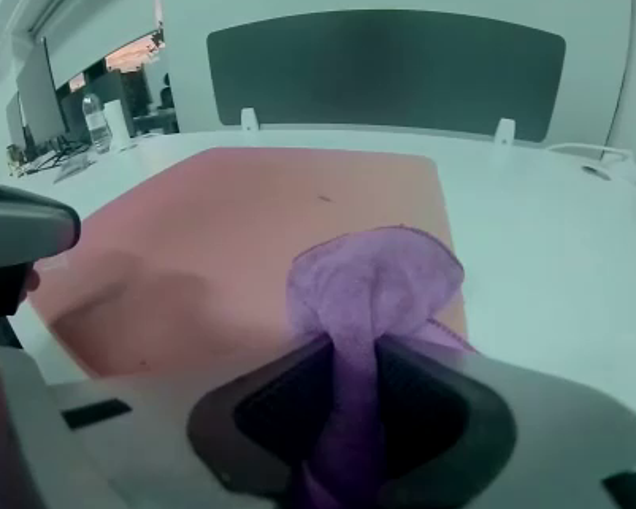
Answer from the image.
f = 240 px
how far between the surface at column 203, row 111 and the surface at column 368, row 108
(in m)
around 0.758 m
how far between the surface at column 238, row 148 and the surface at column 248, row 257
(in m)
around 0.328 m
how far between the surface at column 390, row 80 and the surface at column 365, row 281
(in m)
around 0.458 m
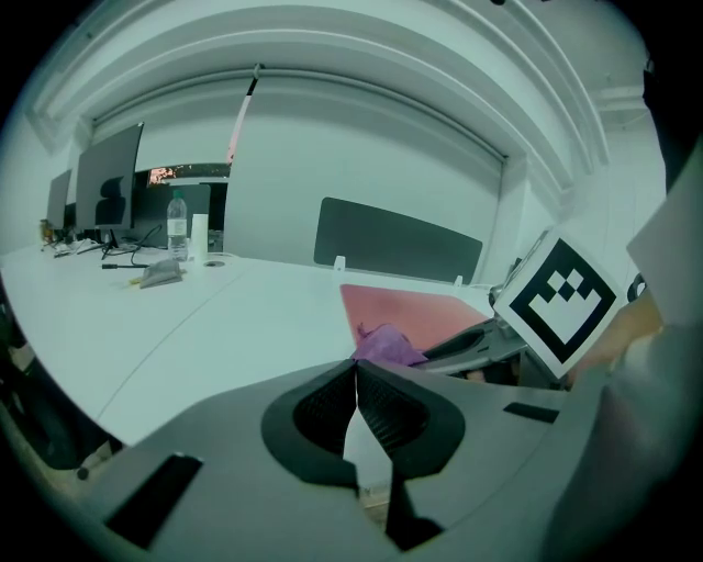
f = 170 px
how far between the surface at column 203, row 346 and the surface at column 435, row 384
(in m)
around 0.241 m
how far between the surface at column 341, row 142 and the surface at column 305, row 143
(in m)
around 0.173 m
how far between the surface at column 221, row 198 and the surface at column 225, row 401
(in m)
around 1.041 m
